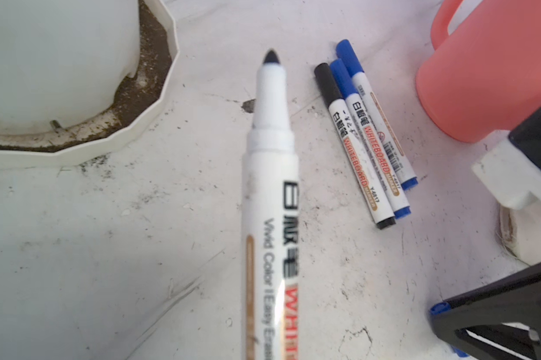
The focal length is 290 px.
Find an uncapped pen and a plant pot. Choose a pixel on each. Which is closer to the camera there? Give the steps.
Uncapped pen: pixel (270, 238), depth ≈ 6.3 cm
Plant pot: pixel (22, 48), depth ≈ 11.2 cm
Comparison: 6.3 < 11.2
Answer: uncapped pen
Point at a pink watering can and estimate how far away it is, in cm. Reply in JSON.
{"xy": [518, 57], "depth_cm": 21.9}
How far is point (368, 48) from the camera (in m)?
0.29
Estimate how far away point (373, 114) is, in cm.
24.7
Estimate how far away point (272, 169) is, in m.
0.06
